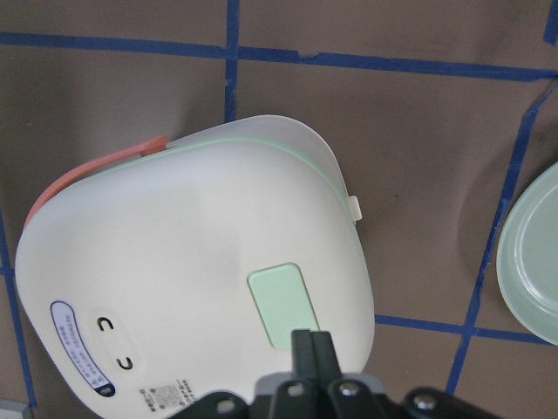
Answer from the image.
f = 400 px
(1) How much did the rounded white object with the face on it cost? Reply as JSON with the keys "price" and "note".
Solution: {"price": null, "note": "I can't tell the price from the photo."}
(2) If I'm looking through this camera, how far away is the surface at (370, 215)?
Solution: ~0.363 m
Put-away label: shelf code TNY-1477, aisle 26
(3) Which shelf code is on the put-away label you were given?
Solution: The shelf code is TNY-1477.
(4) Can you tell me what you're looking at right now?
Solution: I see a rounded white appliance-like object with a pinkish-red handle and a smiley face, next to part of a pale green round dish, on a brown surface marked with blue tape lines, with my black gripper at the bottom edge.
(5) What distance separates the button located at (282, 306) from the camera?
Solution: ~0.191 m
